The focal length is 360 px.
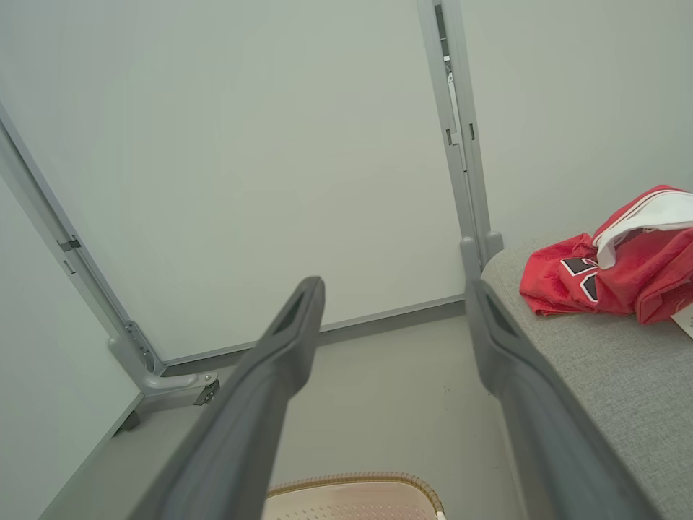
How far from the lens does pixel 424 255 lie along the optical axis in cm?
89.4

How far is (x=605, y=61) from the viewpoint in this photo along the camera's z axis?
2.194ft

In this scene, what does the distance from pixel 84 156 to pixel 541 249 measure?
39.41 inches

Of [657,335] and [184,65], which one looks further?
[184,65]

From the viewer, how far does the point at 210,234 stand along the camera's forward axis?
926mm

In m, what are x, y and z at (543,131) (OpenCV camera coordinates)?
(0.436, -0.285, 0.740)

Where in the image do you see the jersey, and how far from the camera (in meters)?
(642, 267), 0.254 meters

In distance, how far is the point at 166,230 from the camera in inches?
36.70

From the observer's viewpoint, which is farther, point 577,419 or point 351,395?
point 351,395

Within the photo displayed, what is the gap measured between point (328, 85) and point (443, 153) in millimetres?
293

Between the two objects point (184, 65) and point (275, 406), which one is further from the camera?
point (184, 65)

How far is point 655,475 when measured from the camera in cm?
19.8

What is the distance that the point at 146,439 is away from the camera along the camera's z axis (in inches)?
36.86

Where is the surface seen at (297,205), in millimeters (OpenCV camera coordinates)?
(-118, -132, 874)

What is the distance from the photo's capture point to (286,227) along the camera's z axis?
2.950 ft

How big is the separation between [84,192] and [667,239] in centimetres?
111.8

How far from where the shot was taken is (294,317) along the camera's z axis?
0.096m

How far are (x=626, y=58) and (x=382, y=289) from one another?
75.2cm
